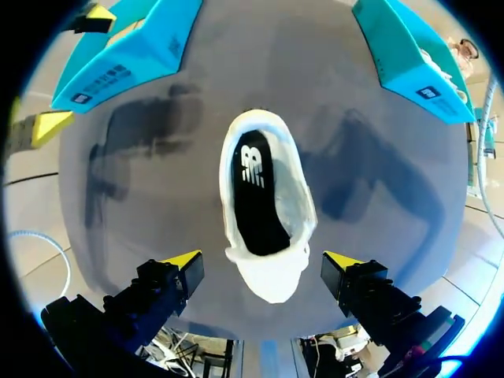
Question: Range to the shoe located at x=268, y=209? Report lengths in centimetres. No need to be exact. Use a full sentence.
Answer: The shoe located at x=268, y=209 has a depth from the camera of 23 centimetres.

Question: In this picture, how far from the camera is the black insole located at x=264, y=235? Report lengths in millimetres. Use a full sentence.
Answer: Seen from the camera, the black insole located at x=264, y=235 lies at a depth of 232 millimetres.

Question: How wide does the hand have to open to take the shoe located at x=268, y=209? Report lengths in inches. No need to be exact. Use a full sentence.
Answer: Measured across, the shoe located at x=268, y=209 comes to 4 inches.

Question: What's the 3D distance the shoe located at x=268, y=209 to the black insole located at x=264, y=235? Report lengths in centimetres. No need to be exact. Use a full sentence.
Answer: The actual distance between the shoe located at x=268, y=209 and the black insole located at x=264, y=235 is close to 4 centimetres.

